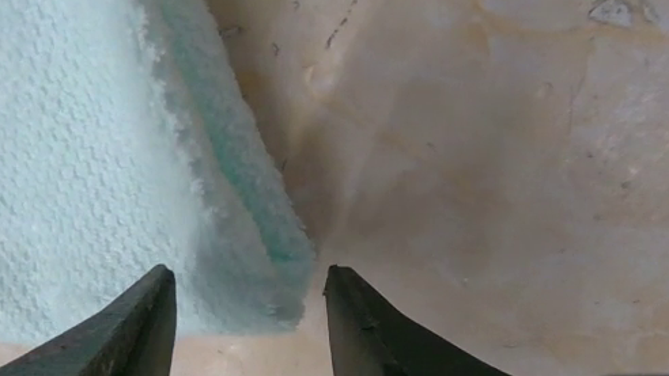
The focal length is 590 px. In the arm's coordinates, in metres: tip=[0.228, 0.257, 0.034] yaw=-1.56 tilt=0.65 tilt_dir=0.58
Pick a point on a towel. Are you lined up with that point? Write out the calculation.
Towel: at (94, 170)
Going straight down, the gripper lands at: (254, 276)
Error right in the image ≈ -0.051 m
Error up in the image ≈ 0.021 m
Image right, in the arm's axes = (cos(yaw), sin(yaw)) = (cos(-1.56), sin(-1.56)) = (0.011, -1.000)
Image up, in the arm's axes = (-sin(yaw), cos(yaw)) = (1.000, 0.011)
Move = error right × image right + error up × image up = -0.051 × (0.011, -1.000) + 0.021 × (1.000, 0.011) = (0.020, 0.051) m
Goal = tip + move = (0.228, 0.257) + (0.020, 0.051) = (0.248, 0.308) m
Distance to move = √(0.020² + 0.051²) = 0.055 m
Lined up (within 0.02 m)? 0.055 ≥ 0.02, so no
